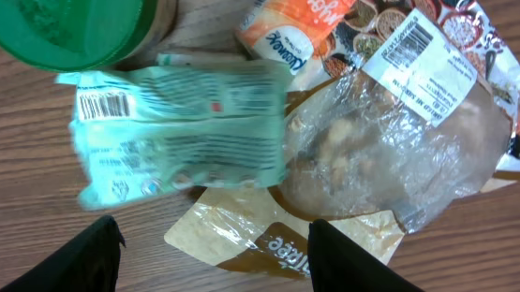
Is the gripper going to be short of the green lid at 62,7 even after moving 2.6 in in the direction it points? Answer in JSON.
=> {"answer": false}
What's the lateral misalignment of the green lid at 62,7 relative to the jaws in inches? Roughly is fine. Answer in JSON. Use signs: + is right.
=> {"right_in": -2}
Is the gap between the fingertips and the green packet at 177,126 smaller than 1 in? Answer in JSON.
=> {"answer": false}
